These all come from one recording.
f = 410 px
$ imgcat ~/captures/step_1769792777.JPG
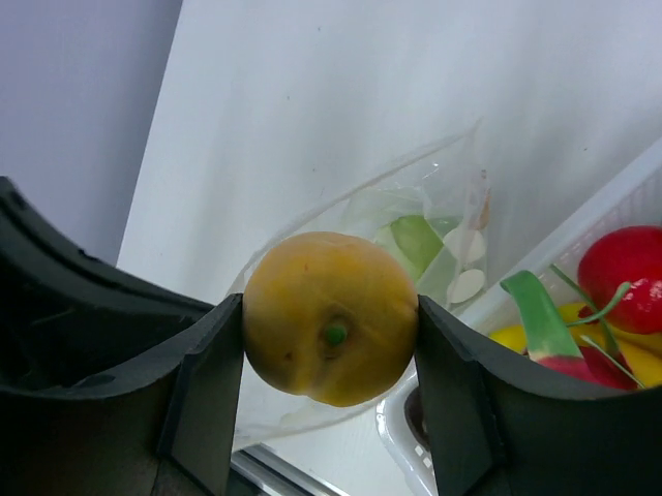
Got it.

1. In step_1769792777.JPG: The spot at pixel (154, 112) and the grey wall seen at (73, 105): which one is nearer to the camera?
The grey wall seen at (73, 105)
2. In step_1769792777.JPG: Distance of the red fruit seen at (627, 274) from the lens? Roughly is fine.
Approximately 264 mm
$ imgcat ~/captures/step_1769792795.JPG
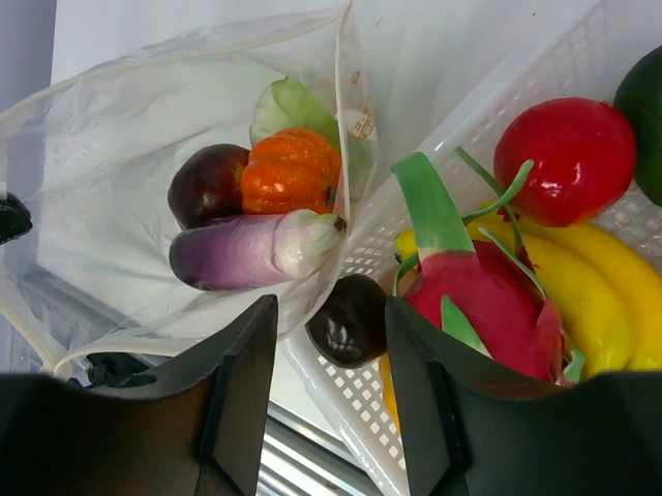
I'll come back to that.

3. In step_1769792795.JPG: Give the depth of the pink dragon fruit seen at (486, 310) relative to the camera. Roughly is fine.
Approximately 197 mm
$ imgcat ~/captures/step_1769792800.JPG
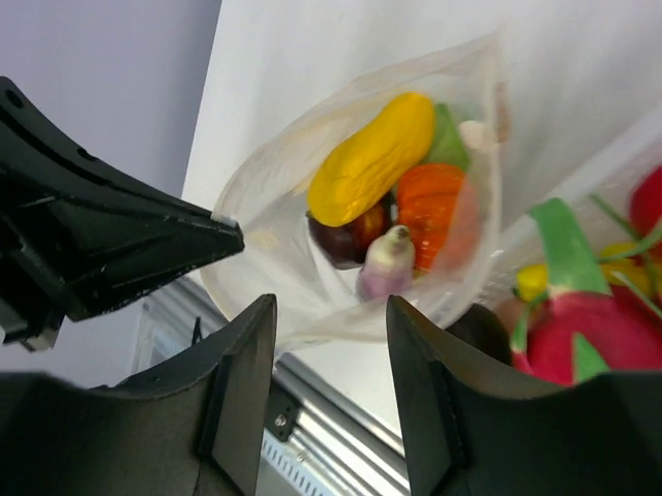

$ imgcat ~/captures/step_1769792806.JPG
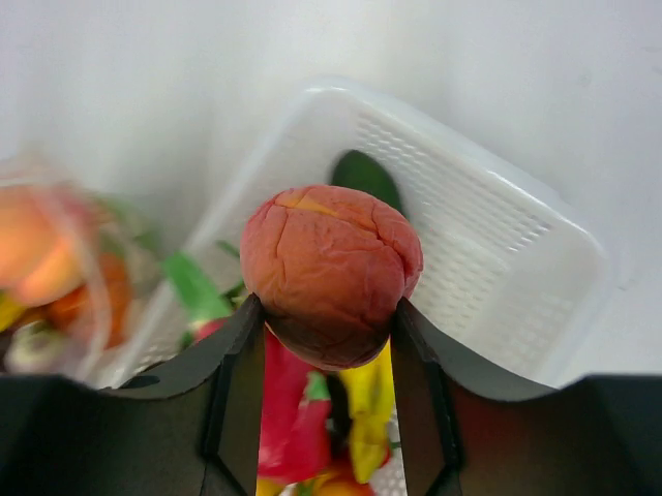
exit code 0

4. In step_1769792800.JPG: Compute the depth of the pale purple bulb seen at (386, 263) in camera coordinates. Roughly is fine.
Approximately 254 mm
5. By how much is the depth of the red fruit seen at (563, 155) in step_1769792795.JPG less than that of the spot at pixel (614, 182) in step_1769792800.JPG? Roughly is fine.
33 mm
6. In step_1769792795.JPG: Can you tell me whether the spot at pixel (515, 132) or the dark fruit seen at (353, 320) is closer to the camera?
The spot at pixel (515, 132)
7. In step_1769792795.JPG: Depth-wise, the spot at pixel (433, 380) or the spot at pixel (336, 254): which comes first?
The spot at pixel (433, 380)
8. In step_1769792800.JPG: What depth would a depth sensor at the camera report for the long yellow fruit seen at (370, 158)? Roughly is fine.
Approximately 289 mm
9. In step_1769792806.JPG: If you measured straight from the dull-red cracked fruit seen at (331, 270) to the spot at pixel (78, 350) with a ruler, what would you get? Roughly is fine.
Approximately 254 mm
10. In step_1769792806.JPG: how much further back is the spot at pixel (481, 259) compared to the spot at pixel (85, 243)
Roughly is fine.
Approximately 111 mm
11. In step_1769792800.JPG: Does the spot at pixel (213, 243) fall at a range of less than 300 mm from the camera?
Yes
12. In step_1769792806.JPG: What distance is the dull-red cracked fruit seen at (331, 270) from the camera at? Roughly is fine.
Approximately 122 mm
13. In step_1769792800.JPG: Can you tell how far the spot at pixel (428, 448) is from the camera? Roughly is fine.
Approximately 86 mm
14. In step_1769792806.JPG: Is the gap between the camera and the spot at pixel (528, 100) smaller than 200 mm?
No
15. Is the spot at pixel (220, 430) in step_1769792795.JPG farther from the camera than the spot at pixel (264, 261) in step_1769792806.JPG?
No
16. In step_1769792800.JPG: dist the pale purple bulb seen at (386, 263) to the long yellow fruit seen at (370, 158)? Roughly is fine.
Approximately 83 mm
